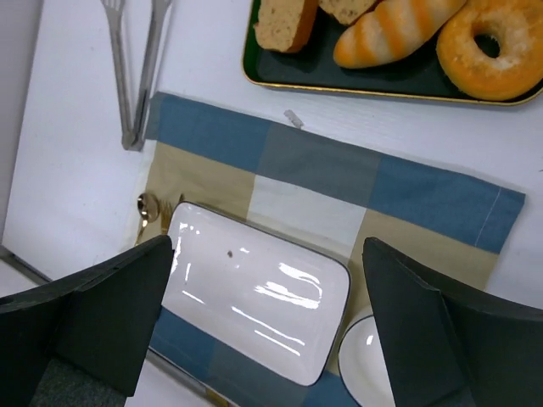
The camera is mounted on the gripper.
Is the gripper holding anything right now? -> No, the gripper's jaws are open and nothing is held between them.
between the spot at pixel (x=26, y=326) and the tray at (x=316, y=64) which is further from camera
Use a full sentence. -> When the spot at pixel (x=26, y=326) and the tray at (x=316, y=64) are compared by camera distance, the farther is the tray at (x=316, y=64).
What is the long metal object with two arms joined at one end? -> It looks like a pair of metal tongs.
what is distance of the roll at (x=399, y=35) to the camera
Use a full sentence. -> In camera coordinates, the roll at (x=399, y=35) has a depth of 0.310 m.
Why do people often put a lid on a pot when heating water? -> A lid keeps heat and steam in, so the water boils sooner.
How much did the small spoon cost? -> The photo can't show what the spoon cost, so I can't tell.
Please determine how far apart the spot at pixel (x=132, y=25) and the roll at (x=399, y=35) are. Use a full sentence. -> Taking depth into account, the spot at pixel (x=132, y=25) and the roll at (x=399, y=35) are 0.416 m apart.
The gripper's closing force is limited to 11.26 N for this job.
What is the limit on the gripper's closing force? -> The closing force is limited to 11.26 N.
I need the actual distance from the tray at (x=316, y=64) to the spot at pixel (x=183, y=313), not the on-screen one. Use a full sentence. -> The tray at (x=316, y=64) and the spot at pixel (x=183, y=313) sit about 0.359 m from each other.
